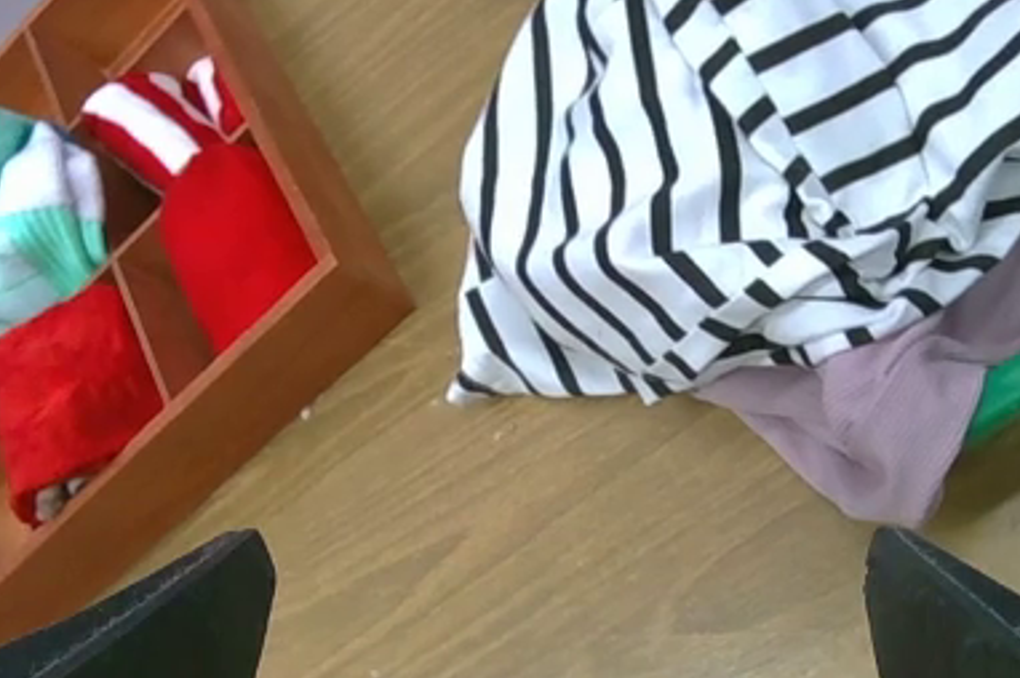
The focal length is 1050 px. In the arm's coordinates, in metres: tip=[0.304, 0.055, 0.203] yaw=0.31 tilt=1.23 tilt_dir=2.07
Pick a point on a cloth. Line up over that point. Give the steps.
Cloth: pixel (773, 121)
Spot straight below the gripper: (885, 658)
Offset right in the image ≈ 0.003 m
Offset up in the image ≈ 0.130 m
Image right, in the arm's axes = (cos(yaw), sin(yaw)) = (cos(0.31), sin(0.31)) = (0.952, 0.305)
Image up, in the arm's axes = (-sin(yaw), cos(yaw)) = (-0.305, 0.952)
Move = offset right × image right + offset up × image up = 0.003 × (0.952, 0.305) + 0.130 × (-0.305, 0.952) = (-0.037, 0.125) m
Goal = tip + move = (0.304, 0.055) + (-0.037, 0.125) = (0.267, 0.180) m
Distance to move = √((-0.037)² + 0.125²) = 0.130 m
Lined up to begin with (within 0.02 m)? 0.130 ≥ 0.02, so no
